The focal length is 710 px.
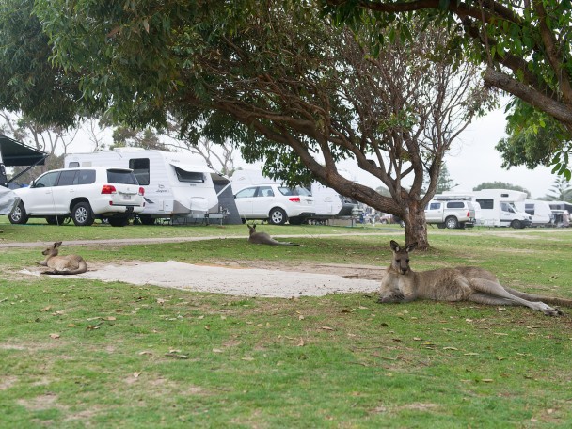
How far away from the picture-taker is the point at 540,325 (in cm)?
744

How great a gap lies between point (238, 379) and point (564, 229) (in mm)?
53701

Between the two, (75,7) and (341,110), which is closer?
(75,7)

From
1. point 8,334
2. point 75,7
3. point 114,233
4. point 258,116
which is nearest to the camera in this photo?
point 8,334

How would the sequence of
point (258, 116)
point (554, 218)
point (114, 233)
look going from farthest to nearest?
point (554, 218), point (114, 233), point (258, 116)

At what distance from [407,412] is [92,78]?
337 inches

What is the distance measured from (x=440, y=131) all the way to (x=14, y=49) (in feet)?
37.1

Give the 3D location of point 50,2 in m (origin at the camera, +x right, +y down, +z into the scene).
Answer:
(-4.17, -3.75, 12.50)

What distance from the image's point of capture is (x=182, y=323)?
690cm

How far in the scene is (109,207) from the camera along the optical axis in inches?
920

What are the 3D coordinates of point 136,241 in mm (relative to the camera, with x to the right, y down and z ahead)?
(-3972, 714, 18853)

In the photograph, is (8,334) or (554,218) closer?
(8,334)

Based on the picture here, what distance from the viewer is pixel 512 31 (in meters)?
7.49

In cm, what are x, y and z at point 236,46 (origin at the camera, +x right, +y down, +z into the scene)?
(-113, -383, 1617)

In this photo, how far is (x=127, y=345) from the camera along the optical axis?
587cm

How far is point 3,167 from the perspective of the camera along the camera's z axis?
2054 centimetres

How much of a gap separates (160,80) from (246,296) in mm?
3112

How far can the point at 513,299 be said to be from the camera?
8358mm

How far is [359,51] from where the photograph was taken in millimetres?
17793

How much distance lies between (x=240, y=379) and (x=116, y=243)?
1343cm

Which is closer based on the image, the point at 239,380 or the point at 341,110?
the point at 239,380

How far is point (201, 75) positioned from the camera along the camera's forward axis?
52.4ft

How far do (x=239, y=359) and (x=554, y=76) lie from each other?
15.7 feet
